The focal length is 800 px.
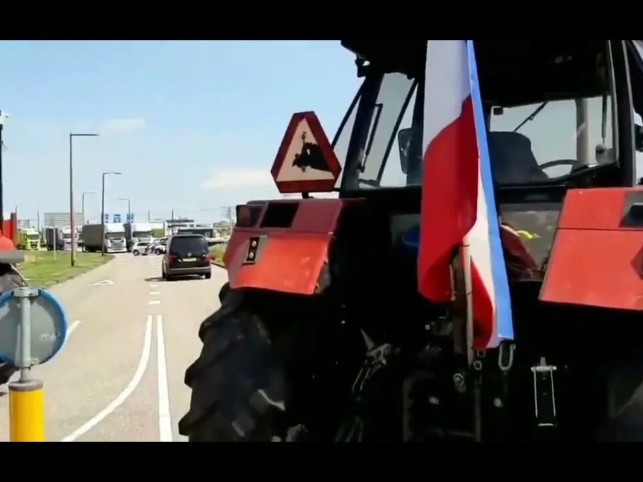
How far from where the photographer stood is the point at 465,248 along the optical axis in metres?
2.34

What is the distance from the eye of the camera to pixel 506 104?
3.49 m

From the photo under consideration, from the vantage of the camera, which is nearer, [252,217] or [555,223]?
[555,223]

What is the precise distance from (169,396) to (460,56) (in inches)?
234

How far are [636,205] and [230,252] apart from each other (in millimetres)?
1742

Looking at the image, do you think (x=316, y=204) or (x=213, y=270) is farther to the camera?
(x=213, y=270)

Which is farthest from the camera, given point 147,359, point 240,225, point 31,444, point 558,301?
point 147,359

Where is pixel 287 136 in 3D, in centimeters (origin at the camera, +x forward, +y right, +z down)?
(357, -15, -47)

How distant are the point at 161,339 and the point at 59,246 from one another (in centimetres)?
3593

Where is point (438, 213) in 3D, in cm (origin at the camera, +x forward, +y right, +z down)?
(239, 35, -8)

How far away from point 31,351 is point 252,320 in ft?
5.00

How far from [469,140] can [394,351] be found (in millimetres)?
1131

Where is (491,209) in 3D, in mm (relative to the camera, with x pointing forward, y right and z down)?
(2421, 523, -96)

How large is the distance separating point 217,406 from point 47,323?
4.75ft

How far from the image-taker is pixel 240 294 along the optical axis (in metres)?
3.32

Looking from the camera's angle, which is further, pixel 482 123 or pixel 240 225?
pixel 240 225

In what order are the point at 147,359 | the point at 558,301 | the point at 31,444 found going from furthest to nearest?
the point at 147,359
the point at 31,444
the point at 558,301

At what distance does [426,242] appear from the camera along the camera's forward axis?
95.7 inches

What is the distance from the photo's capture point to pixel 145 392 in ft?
26.1

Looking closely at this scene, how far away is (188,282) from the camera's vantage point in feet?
87.7

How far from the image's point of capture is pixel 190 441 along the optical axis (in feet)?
10.1

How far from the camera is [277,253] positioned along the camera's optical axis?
10.5ft

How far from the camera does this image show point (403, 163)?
386cm
